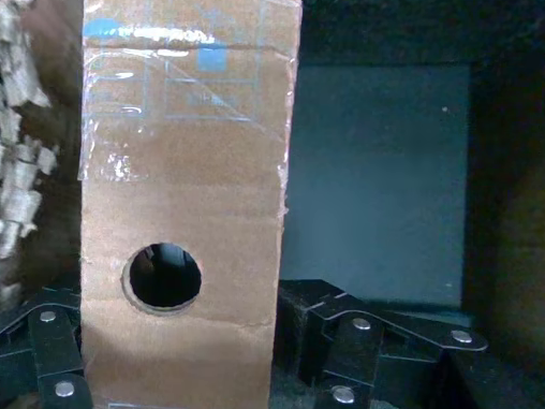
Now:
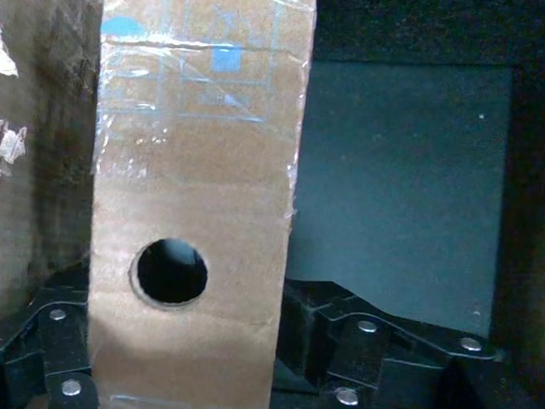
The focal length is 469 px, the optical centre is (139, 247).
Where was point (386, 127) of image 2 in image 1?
[359, 122]
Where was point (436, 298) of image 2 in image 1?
[411, 276]
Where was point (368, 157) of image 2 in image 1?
[344, 150]
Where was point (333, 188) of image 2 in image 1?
[313, 180]
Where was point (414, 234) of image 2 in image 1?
[389, 219]
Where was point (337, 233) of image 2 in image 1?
[319, 221]
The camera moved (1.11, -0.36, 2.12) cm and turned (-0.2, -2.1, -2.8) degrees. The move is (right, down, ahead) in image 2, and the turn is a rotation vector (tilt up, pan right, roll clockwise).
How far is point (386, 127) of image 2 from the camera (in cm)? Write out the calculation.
In image 1: (359, 122)
Lens distortion: small
With the camera's turn undone = (359, 122) rotated by (0.2, 2.1, 2.8) degrees = (387, 129)
Shift in y = 129 - 127 = 2 px, too small to triangulate
Depth by eye ≈ 28.0 cm
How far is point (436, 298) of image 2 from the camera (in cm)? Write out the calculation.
In image 1: (411, 276)
Lens distortion: small
With the camera's turn undone = (411, 276) rotated by (0.2, 2.1, 2.8) degrees = (433, 289)
Shift in y = 289 - 298 = -9 px, too small to triangulate
Depth by eye ≈ 28.2 cm
